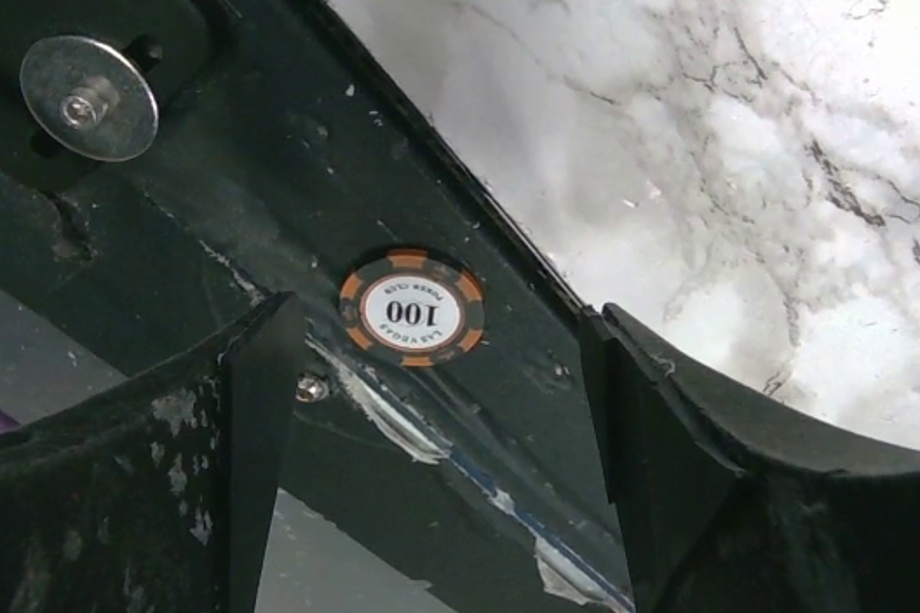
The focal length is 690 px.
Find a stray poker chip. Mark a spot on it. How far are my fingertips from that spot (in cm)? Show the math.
Where the fingertips would meet: at (443, 321), depth ≈ 14.9 cm
Stray poker chip: at (413, 305), depth ≈ 18.4 cm
Ahead = object depth - fingertip depth = 18.4 - 14.9 = 3.5 cm
Right of the fingertips ≈ -0.9 cm
Down from the fingertips ≈ 0.0 cm
Total distance = √(ahead² + right² + down²) = √(3.5² + (-0.9)² + 0.0²) = 3.6 cm
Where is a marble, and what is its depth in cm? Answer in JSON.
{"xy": [703, 35], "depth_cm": 13.8}
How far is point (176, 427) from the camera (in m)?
0.088
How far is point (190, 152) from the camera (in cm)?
16.3
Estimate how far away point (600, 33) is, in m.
0.139
